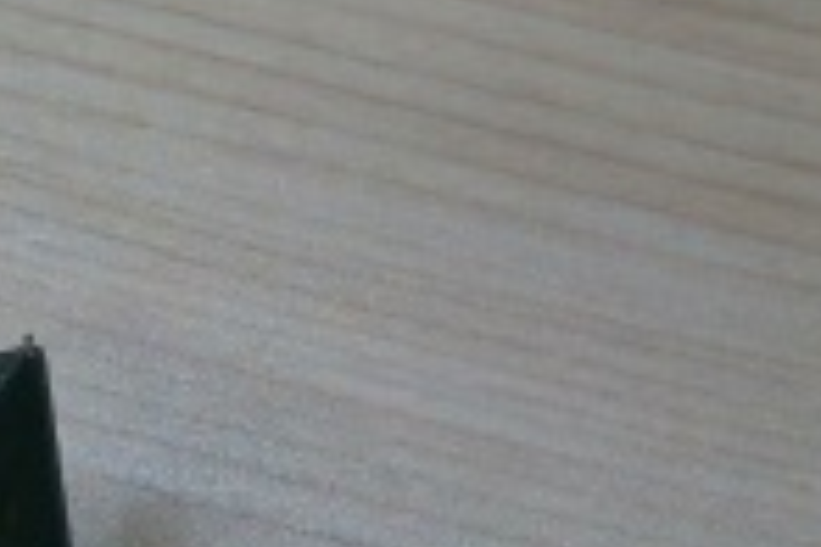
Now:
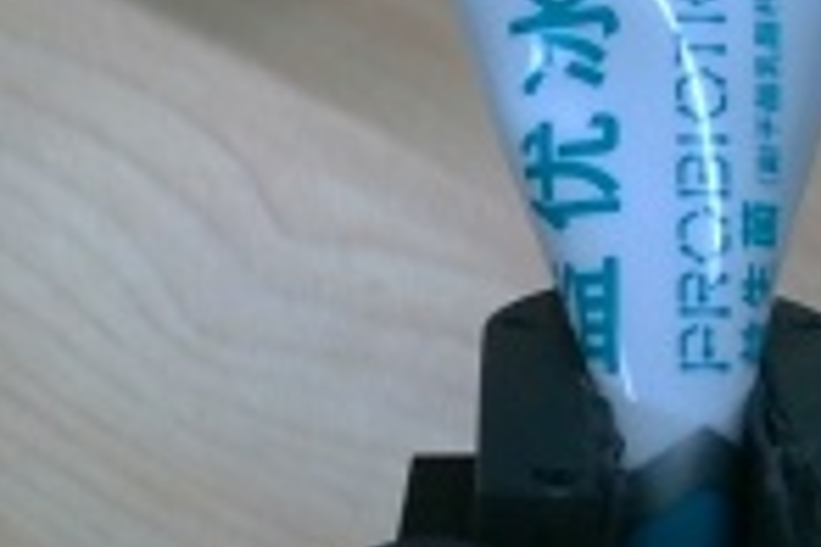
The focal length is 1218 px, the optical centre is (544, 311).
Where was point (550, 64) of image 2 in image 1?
moved
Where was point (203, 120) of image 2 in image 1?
out of view
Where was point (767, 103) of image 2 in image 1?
moved
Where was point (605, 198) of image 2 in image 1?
moved
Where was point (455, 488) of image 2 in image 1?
on the gripper
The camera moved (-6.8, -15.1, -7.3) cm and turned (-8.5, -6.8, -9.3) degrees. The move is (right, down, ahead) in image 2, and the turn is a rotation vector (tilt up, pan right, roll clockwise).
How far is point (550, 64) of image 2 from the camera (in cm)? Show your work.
Match in image 1: it moved, so can't triangulate
Depth by eye: about 8.1 cm
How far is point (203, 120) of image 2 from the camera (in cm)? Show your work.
Match in image 1: out of view, so can't triangulate
Depth by eye: about 24.8 cm
